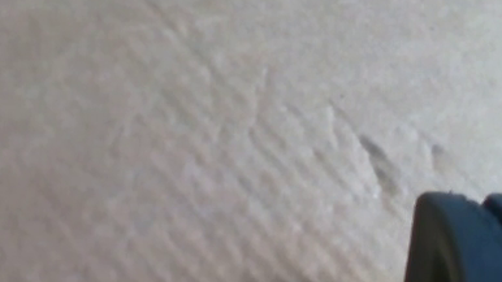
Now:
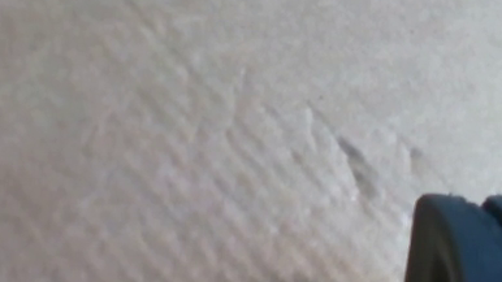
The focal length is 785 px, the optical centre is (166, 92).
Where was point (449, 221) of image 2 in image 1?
on the gripper
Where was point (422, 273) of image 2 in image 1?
on the gripper
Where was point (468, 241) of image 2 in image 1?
on the gripper
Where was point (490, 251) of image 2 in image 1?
on the gripper
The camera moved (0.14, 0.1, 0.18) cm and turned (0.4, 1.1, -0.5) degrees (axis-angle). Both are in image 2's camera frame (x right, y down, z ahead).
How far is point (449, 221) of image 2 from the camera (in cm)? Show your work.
In image 1: it moves with the camera, so can't triangulate
Depth by eye ~ 10.5 cm
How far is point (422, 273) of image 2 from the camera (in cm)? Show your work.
In image 1: it moves with the camera, so can't triangulate
Depth by eye ~ 11.0 cm
